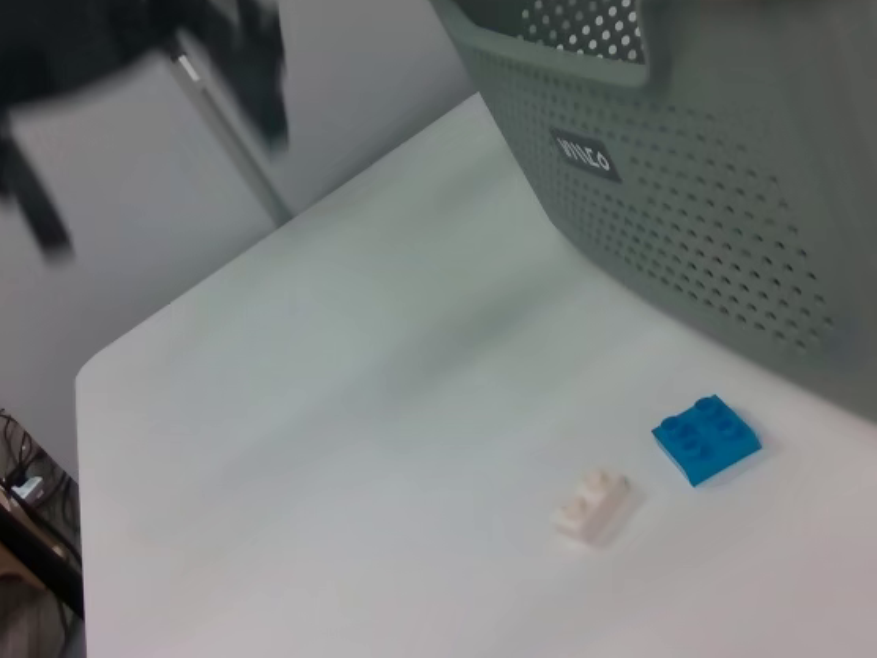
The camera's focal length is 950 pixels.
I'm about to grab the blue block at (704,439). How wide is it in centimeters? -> 3.2
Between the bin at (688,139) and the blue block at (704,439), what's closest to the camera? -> bin
